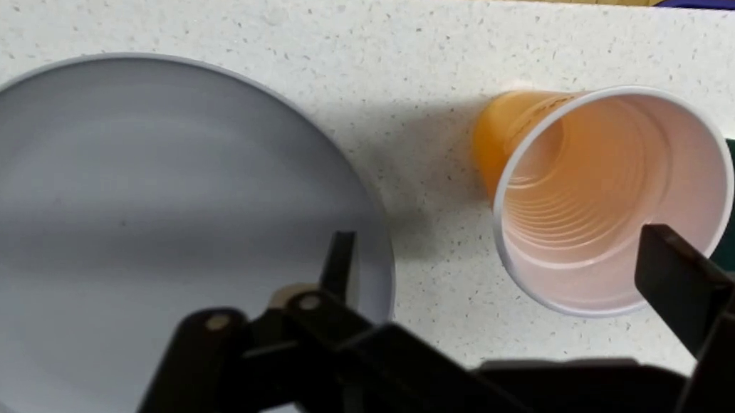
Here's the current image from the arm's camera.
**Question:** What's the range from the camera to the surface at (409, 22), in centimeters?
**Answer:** 27.6

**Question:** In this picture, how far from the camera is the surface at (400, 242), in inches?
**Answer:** 12.6

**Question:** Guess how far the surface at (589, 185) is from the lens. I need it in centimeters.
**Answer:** 26.9

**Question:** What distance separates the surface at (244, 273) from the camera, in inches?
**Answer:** 12.6

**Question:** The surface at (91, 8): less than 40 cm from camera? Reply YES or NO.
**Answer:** YES

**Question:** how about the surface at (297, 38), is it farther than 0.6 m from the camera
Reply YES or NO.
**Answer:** NO

